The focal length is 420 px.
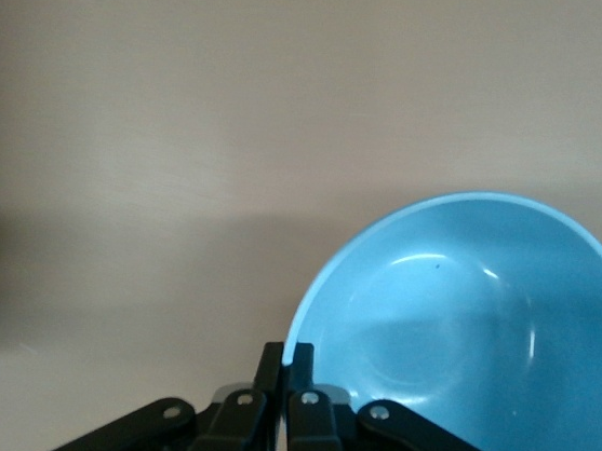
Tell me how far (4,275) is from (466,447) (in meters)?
0.300

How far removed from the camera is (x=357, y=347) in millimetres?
183

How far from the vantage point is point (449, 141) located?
27.7 cm

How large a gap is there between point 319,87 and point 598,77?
189 millimetres

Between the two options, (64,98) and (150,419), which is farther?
(64,98)

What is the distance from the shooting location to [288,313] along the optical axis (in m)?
0.284

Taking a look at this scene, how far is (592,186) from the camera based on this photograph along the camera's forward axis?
0.280m

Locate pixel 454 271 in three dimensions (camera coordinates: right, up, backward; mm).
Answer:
(66, -20, -179)

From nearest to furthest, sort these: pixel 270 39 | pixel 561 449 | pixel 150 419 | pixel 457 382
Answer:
pixel 150 419 < pixel 561 449 < pixel 457 382 < pixel 270 39

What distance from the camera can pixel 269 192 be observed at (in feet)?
0.913

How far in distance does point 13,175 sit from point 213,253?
13.9cm

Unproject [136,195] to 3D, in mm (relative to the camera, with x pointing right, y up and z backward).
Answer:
(-108, 20, -278)

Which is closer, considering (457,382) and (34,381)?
(457,382)

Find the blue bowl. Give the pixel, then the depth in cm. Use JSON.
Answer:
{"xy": [473, 328], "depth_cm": 18.5}

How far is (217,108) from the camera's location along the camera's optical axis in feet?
0.900

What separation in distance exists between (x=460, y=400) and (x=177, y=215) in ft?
0.653

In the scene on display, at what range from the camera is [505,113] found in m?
0.276

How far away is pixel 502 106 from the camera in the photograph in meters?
0.275
